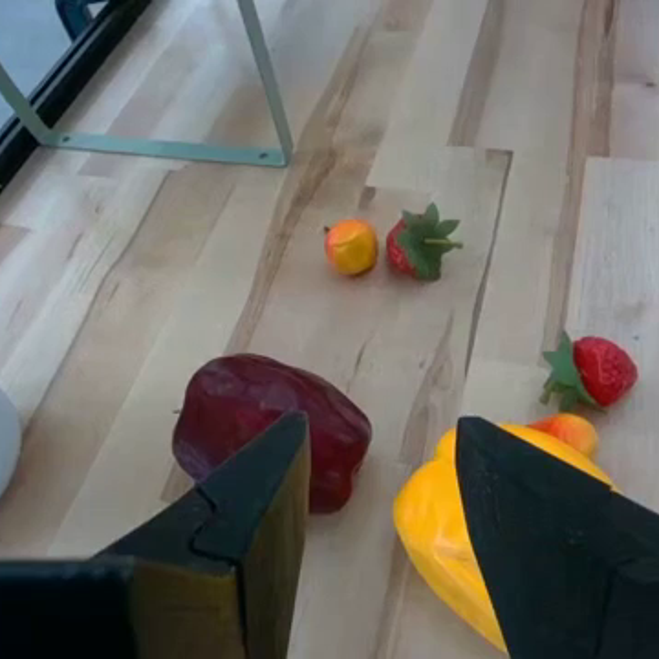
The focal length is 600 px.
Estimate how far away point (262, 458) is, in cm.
8.4
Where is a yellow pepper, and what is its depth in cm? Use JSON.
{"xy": [427, 506], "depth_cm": 20.9}
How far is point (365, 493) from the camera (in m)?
0.273
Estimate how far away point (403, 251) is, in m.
0.316
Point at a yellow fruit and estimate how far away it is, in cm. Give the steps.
Pixel: (350, 244)
Opposite edges: (352, 218), (352, 275)
Span in the image = 275 - 218 = 57 px
Physical span ≈ 3.1 cm
Depth = focal length · physical span / span in the image = 600 · 3.1 / 57 = 32.6 cm
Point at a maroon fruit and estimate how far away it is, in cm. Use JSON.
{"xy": [244, 387], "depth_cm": 24.5}
